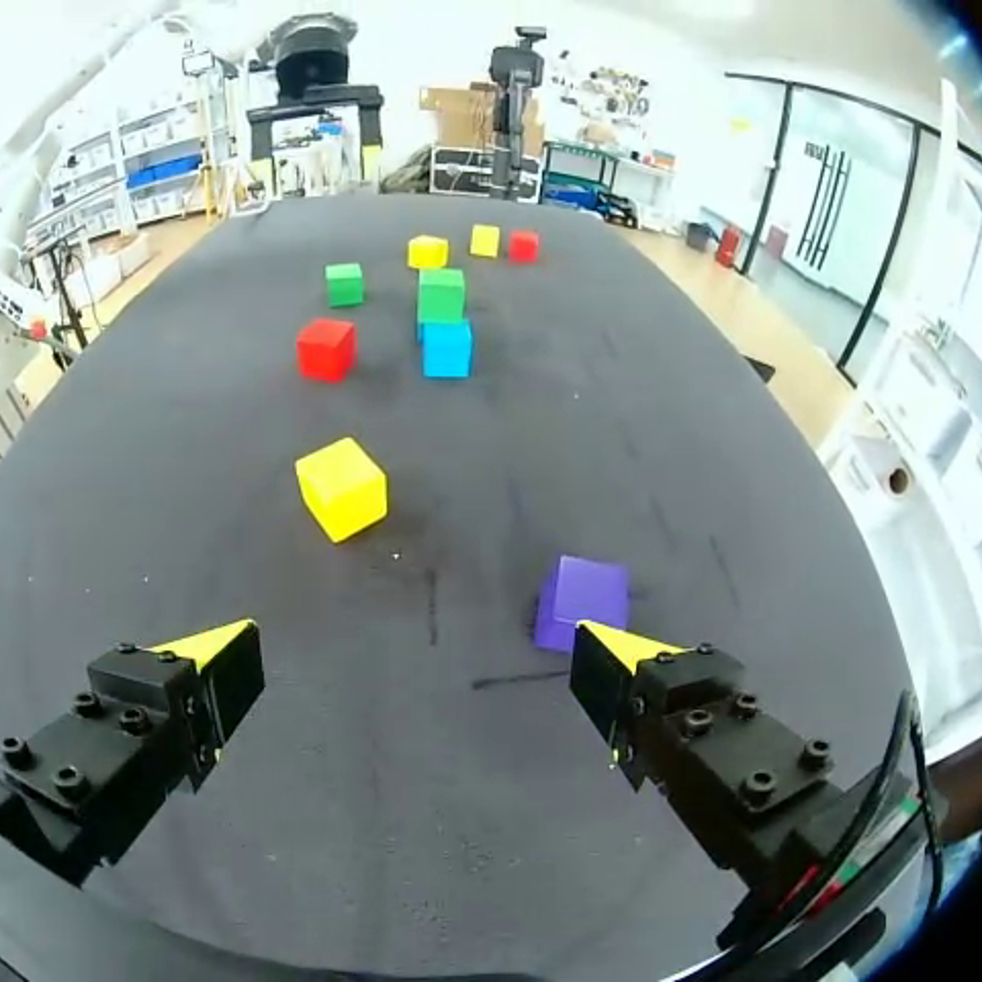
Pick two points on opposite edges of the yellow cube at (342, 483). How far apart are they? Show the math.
Physical span ≈ 4.1 cm
Opposite edges: (322, 448), (367, 526)
Apparent span = √((367 − 322)² + (526 − 448)²) = 90 px
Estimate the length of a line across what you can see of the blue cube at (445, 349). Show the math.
Physical span ≈ 3.6 cm
Opposite edges: (445, 324), (445, 377)
Apparent span = 377 − 324 = 53 px
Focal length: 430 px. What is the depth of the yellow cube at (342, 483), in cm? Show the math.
Depth = focal length × physical span ÷ apparent span = 430 × 4.1 ÷ 90 = 19.6 cm
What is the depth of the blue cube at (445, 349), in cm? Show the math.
Depth = focal length × physical span ÷ apparent span = 430 × 3.6 ÷ 53 = 29.2 cm
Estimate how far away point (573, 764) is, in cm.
13.2
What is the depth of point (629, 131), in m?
2.61
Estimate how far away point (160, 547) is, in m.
0.19
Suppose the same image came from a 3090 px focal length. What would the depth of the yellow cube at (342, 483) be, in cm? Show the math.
Depth = focal length × physical span ÷ apparent span = 3090 × 4.1 ÷ 90 = 140.8 cm
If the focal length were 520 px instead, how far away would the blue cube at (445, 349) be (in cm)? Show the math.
Depth = focal length × physical span ÷ apparent span = 520 × 3.6 ÷ 53 = 35.3 cm
